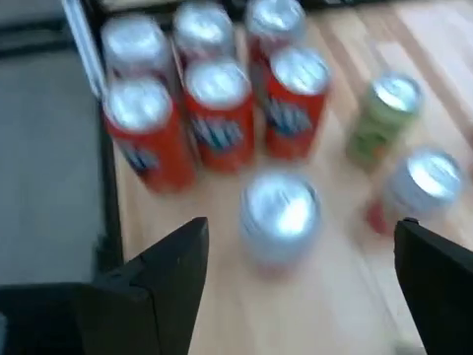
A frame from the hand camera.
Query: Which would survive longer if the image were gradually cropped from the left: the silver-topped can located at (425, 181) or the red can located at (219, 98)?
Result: the silver-topped can
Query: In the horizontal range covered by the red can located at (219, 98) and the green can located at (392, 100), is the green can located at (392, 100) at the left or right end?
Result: right
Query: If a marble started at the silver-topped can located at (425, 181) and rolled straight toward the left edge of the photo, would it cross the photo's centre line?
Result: yes
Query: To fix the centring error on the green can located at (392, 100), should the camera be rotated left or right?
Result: right
